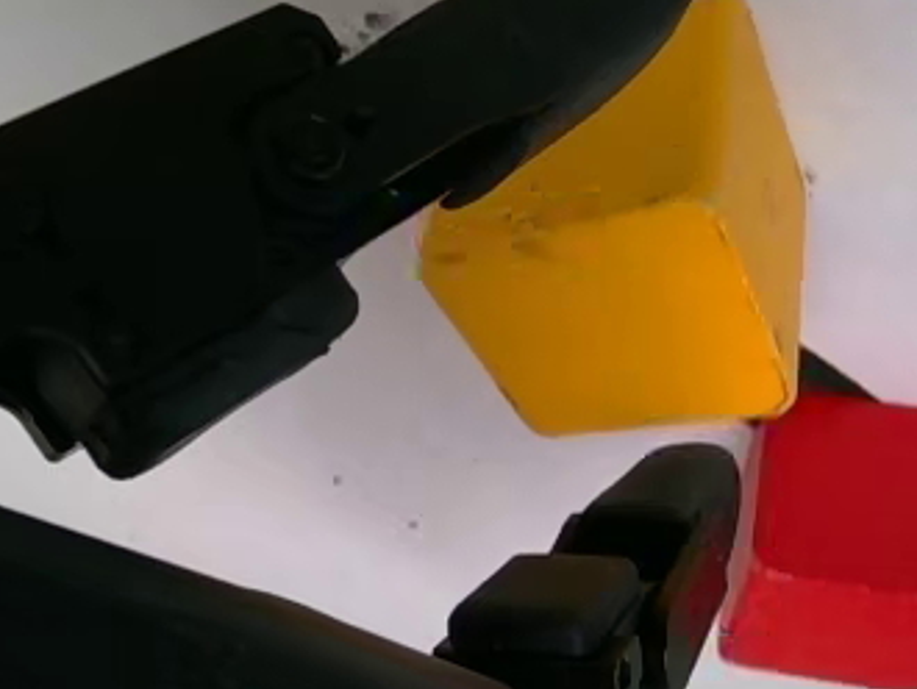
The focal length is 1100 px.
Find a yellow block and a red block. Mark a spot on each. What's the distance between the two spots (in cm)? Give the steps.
Yellow block: at (623, 281), depth ≈ 15.5 cm
Red block: at (871, 573), depth ≈ 21.6 cm
Difference in the image plane ≈ 7.8 cm
Depth difference = 21.6 - 15.5 = 6.1 cm
Distance = √(difference in the image plane² + depth difference²) = √(7.8² + 6.1²) = 9.9 cm
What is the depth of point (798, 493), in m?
0.228
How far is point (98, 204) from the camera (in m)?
0.081
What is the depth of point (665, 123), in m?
0.151
